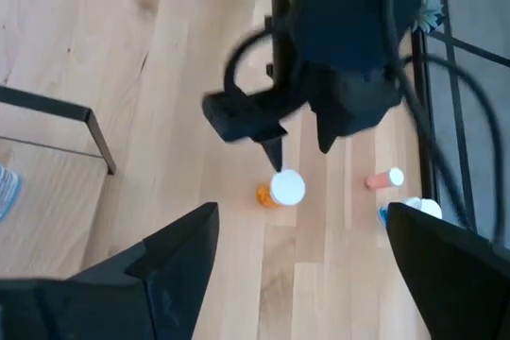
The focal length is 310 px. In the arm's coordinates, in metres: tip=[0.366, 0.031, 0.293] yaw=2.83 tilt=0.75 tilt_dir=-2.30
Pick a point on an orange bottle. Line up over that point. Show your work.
Orange bottle: pixel (284, 189)
Where the gripper would land: (191, 253)
Offset right in the image ~ 0.098 m
Offset up in the image ~ 0.075 m
Image right, in the arm's axes = (cos(yaw), sin(yaw)) = (cos(2.83), sin(2.83)) = (-0.952, 0.307)
Image up, in the arm's axes = (-sin(yaw), cos(yaw)) = (-0.307, -0.952)
Move = offset right * image right + offset up * image up = 0.098 * (-0.952, 0.307) + 0.075 * (-0.307, -0.952) = (-0.116, -0.041) m
Target = tip + move = (0.366, 0.031) + (-0.116, -0.041) = (0.250, -0.010) m
Distance to move = sqrt((-0.116)**2 + (-0.041)**2) = 0.123 m
Lined up before moving (within 0.02 m)? 0.123 >= 0.02, so no
